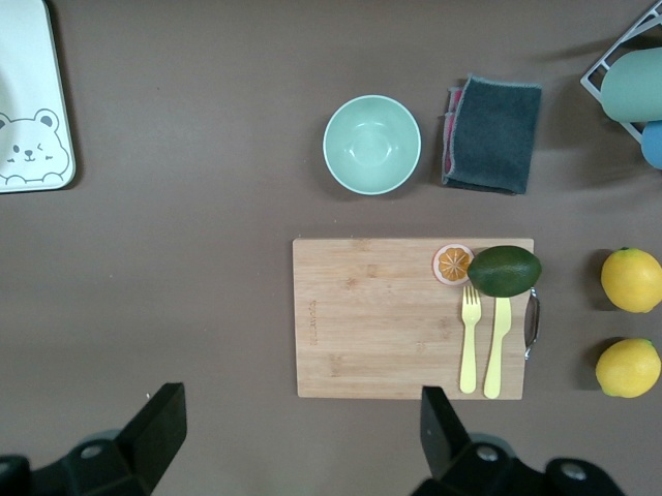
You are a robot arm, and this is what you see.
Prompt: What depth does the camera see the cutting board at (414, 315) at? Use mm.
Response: It's about 567mm away.

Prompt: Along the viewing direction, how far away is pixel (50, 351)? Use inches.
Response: 24.6in from the camera.

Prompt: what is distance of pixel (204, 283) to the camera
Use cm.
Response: Roughly 59.3cm.

